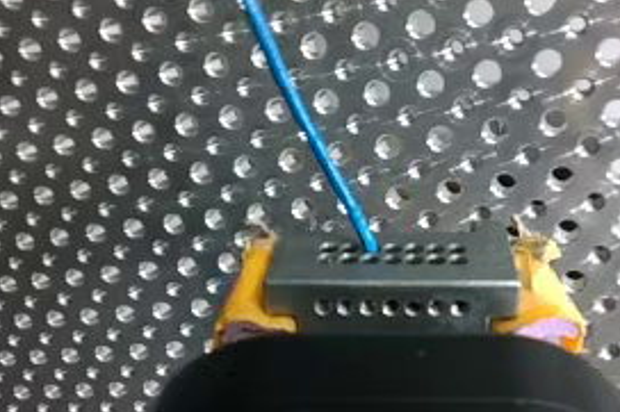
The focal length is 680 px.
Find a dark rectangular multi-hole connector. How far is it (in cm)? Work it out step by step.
Pixel: (436, 285)
Edges: (267, 278), (516, 278)
Apparent size = 516 - 267 = 249 px
Physical size ≈ 4.2 cm
Distance = focal length × physical size / apparent size = 680 × 4.2 / 249 = 11.5 cm
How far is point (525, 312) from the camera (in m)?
0.116
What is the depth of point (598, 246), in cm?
25.0
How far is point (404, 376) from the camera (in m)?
0.082
